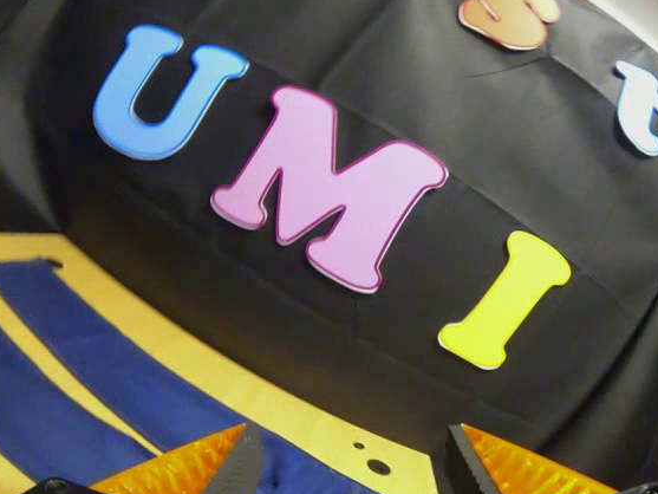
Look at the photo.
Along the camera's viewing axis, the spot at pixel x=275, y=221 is 64.1 centimeters out.
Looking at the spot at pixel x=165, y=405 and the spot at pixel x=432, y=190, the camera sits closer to the spot at pixel x=165, y=405.
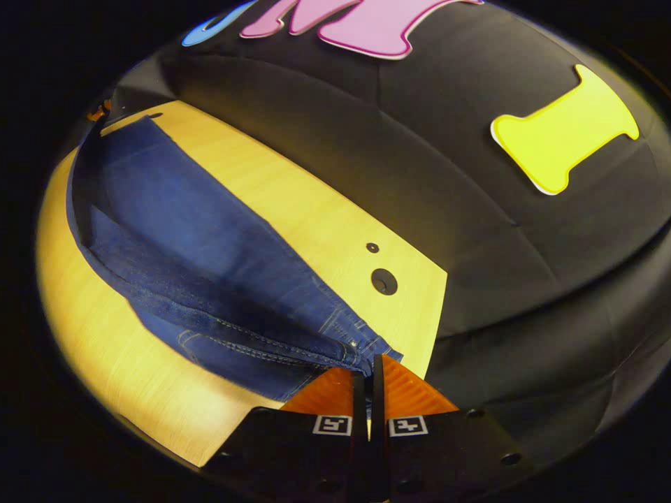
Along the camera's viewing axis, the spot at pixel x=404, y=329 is 31.5 centimeters out.
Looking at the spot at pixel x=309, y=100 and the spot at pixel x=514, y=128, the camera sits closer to the spot at pixel x=514, y=128.
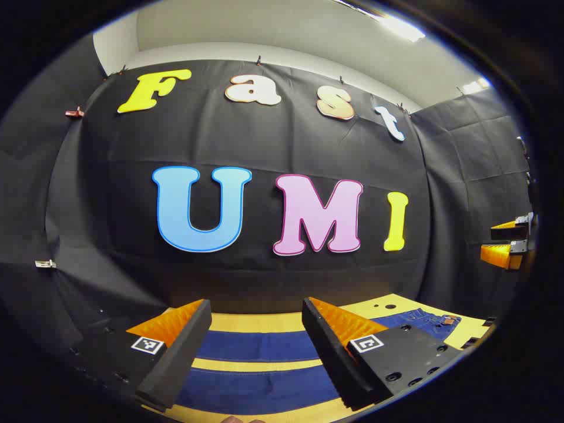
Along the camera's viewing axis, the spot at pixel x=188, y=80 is 55.8 centimeters out.
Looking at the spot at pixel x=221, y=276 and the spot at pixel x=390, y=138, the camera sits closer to the spot at pixel x=221, y=276.
